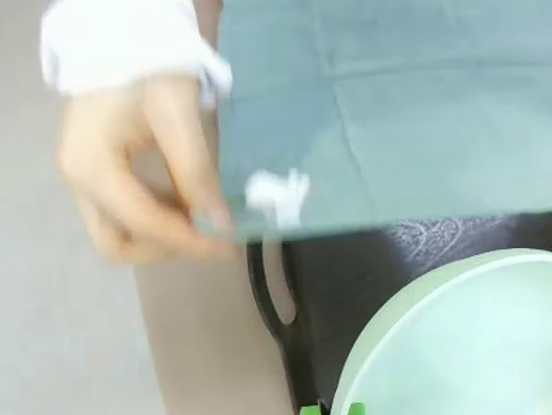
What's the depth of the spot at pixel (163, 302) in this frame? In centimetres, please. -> 42.0cm
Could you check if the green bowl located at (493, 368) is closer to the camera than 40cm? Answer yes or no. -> yes
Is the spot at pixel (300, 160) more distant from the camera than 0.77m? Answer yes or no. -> no
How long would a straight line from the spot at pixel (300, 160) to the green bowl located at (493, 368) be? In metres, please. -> 0.258m
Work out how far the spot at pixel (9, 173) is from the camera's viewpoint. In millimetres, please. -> 1365mm
